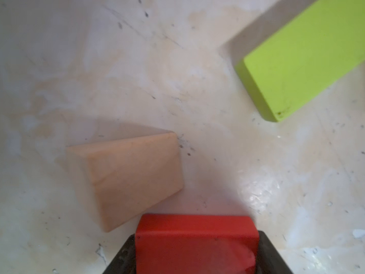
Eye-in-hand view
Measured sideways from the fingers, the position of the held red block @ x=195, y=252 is 0.1cm to the right.
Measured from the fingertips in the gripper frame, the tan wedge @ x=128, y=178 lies 2.6cm to the left, 4.6cm up and 0.6cm back.
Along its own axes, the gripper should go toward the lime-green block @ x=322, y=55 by 5.2cm to the right and 8.8cm up.
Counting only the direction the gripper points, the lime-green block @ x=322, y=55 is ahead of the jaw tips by 1.4cm.
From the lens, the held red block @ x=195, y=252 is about 8.3cm away.
